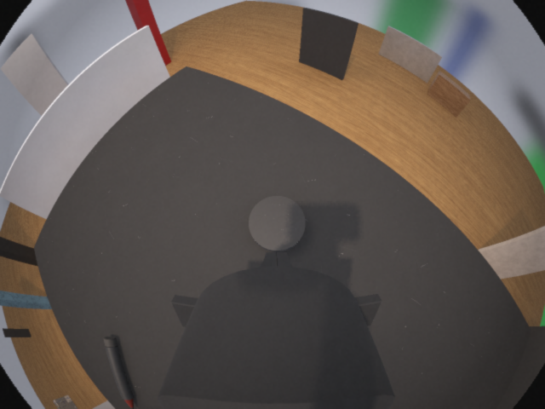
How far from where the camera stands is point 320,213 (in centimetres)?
20.2

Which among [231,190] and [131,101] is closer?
[231,190]

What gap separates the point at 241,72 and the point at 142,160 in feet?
6.275

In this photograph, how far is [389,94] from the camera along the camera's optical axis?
156.4cm

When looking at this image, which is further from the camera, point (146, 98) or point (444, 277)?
point (146, 98)

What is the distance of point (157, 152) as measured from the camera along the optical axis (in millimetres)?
237

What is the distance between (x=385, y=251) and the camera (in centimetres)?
18.5

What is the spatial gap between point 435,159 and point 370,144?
0.696 meters

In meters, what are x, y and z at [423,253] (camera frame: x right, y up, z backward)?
(0.181, -0.059, -0.181)

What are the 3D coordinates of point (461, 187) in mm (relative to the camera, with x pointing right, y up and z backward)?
(1720, 151, -1184)

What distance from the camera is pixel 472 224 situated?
41.84 inches

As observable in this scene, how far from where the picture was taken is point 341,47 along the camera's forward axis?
1.291m

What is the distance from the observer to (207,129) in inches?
9.69

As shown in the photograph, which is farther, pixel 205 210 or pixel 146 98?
pixel 146 98

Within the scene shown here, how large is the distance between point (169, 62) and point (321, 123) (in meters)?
2.793

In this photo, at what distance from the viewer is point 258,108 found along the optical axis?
0.846 ft

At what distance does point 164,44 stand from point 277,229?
282.4cm
